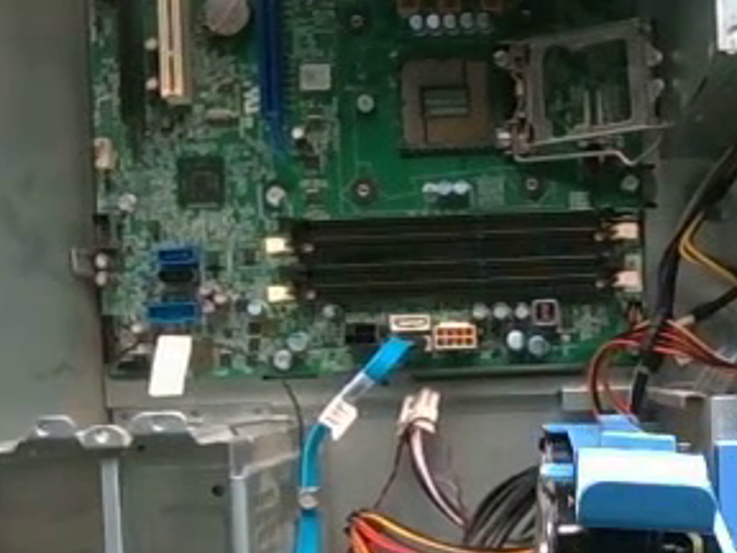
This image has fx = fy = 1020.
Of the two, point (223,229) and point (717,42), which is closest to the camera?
point (717,42)
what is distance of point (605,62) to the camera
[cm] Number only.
44.6
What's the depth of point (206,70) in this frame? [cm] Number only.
48.0
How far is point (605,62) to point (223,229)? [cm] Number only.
18.4
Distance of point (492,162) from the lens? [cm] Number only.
45.6
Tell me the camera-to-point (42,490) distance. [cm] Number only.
42.1
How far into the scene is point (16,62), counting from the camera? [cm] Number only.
43.3
